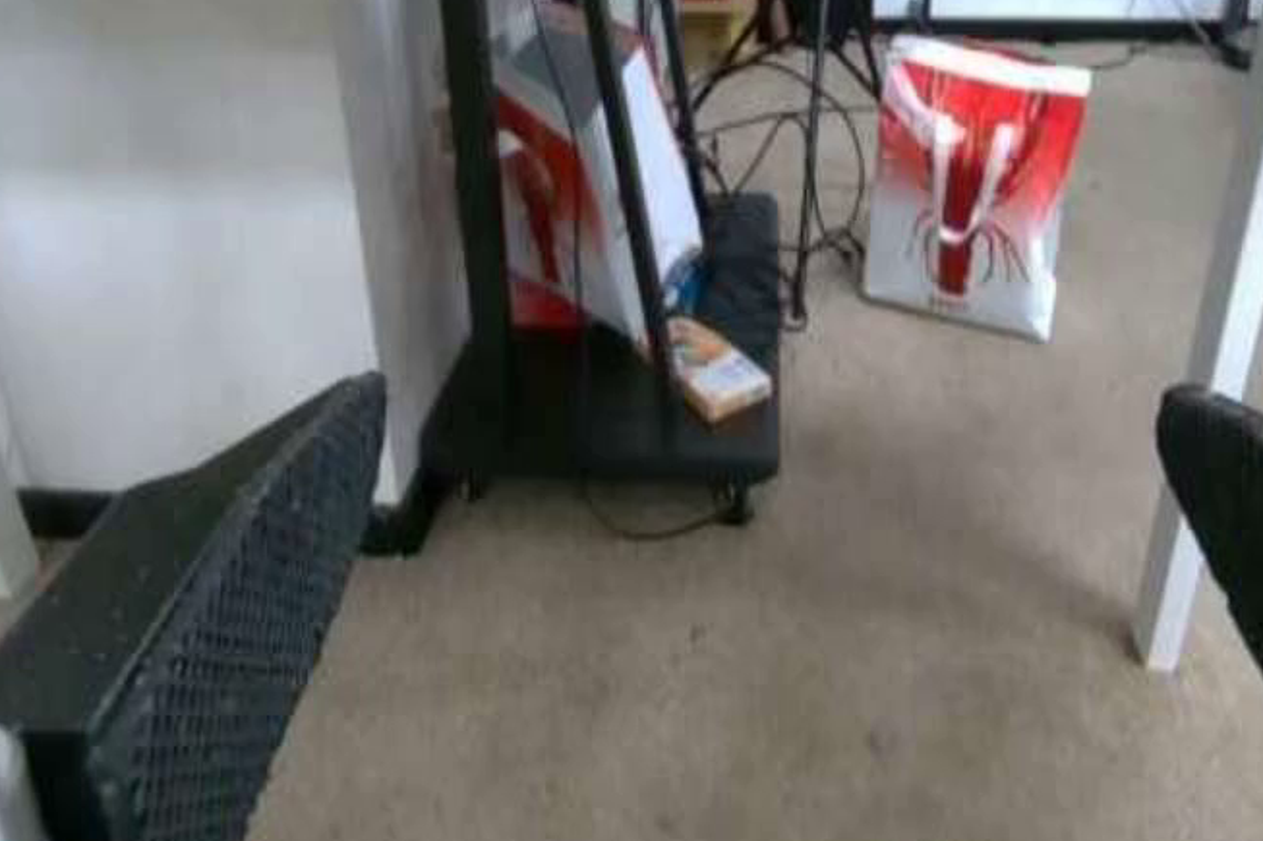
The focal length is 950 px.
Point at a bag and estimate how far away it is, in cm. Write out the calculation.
Pixel: (977, 124)
Edges: (878, 172), (1060, 201)
Apparent size = √((1060 - 878)² + (201 - 172)²) = 184 px
Physical size ≈ 26.8 cm
Distance = focal length · physical size / apparent size = 950 · 26.8 / 184 = 138.4 cm
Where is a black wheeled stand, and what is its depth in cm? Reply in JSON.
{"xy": [565, 405], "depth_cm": 117.0}
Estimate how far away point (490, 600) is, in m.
1.024
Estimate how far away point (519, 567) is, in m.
1.068
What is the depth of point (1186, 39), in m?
2.850
